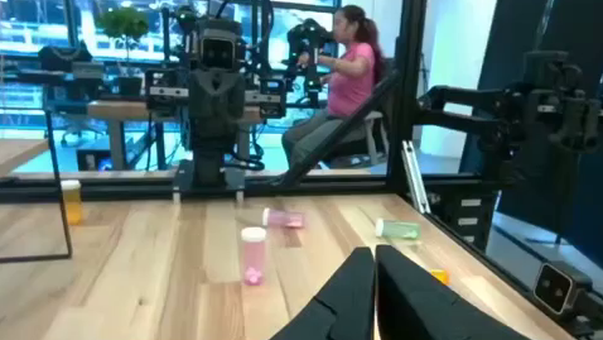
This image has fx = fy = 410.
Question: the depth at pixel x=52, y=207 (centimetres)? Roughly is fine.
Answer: 68

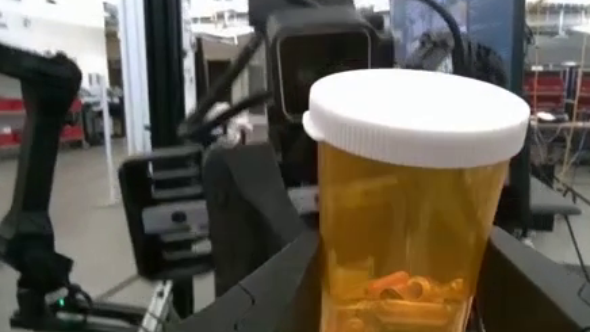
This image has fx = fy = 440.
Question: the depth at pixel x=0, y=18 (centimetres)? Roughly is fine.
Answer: 476

